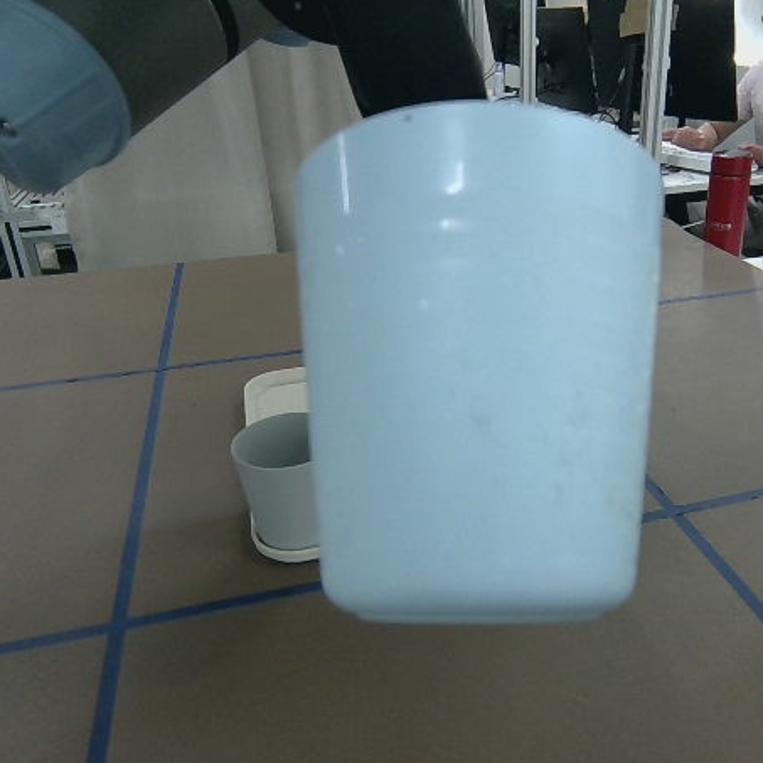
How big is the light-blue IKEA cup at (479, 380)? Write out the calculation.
Physical size ≈ 9.1 cm
Opposite edges: (479, 103), (479, 622)
Apparent size = 622 − 103 = 519 px
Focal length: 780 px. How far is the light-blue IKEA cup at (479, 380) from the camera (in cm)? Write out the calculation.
Distance from the camera = focal length × physical size / apparent size = 780 × 9.1 / 519 = 13.7 cm
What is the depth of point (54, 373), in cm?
85.4
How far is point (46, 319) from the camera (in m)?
1.00
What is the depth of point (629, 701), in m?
0.44
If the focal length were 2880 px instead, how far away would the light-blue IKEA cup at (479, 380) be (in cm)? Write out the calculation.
Distance from the camera = focal length × physical size / apparent size = 2880 × 9.1 / 519 = 50.5 cm
